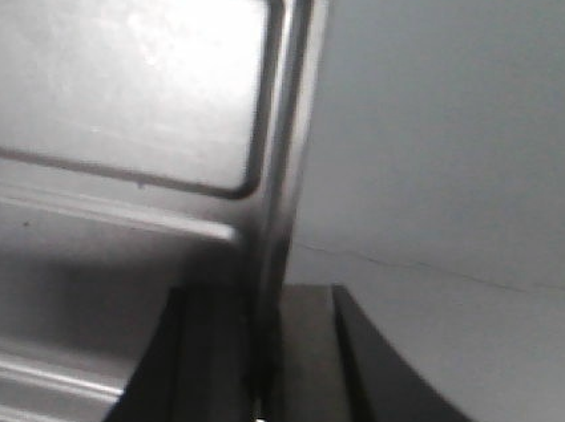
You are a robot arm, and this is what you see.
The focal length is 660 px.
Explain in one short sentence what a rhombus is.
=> A rhombus is a four-sided flat shape whose sides are all the same length.
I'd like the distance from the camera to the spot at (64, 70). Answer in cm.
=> 11.2 centimetres
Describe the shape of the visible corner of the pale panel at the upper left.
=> The corner is rounded.
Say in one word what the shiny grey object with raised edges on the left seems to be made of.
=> Metal
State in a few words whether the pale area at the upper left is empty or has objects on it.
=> Empty apart from small specks
